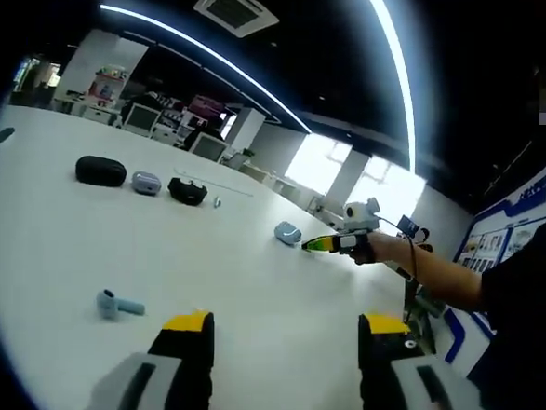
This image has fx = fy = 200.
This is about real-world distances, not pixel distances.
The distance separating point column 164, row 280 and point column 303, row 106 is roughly 524 centimetres.
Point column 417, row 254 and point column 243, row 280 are 39 centimetres apart.
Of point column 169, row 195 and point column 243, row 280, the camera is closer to point column 243, row 280.
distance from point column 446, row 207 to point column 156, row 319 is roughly 522 centimetres
